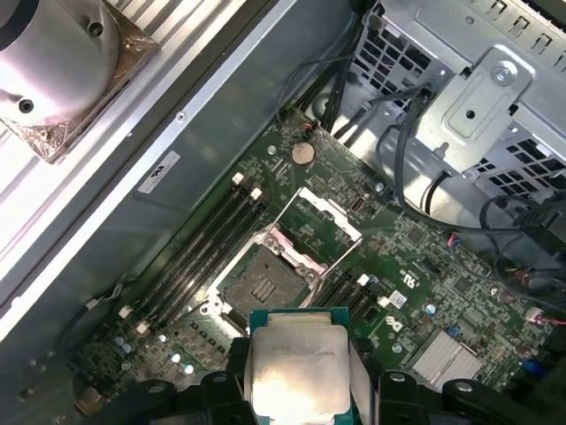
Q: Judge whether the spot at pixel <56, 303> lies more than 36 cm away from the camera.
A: No.
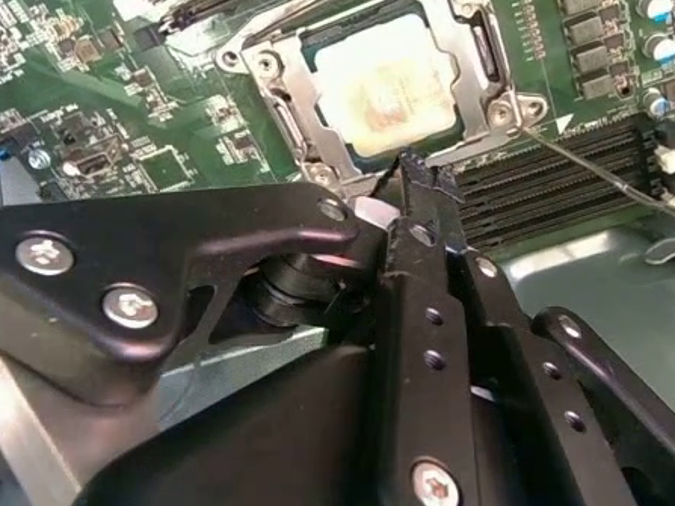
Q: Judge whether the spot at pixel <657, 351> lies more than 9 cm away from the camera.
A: Yes.
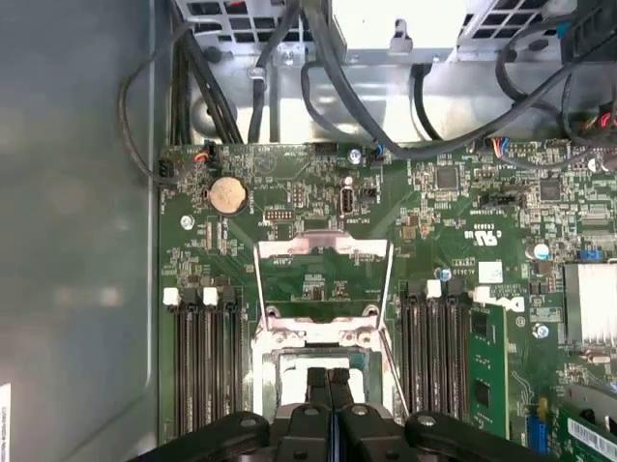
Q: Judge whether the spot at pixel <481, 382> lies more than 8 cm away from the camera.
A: Yes.
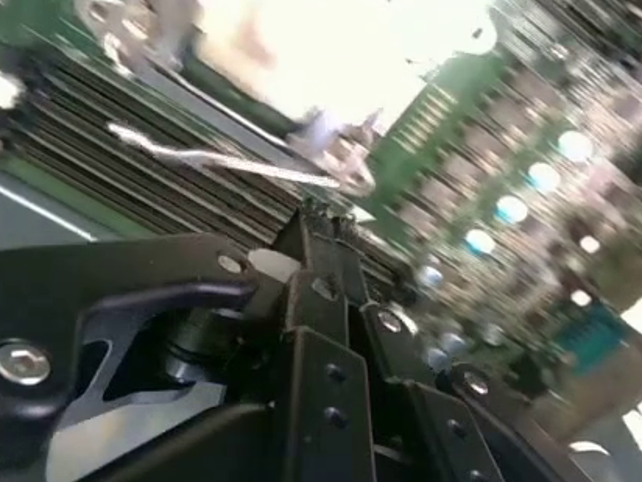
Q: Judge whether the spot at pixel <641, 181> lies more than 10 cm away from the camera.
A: Yes.
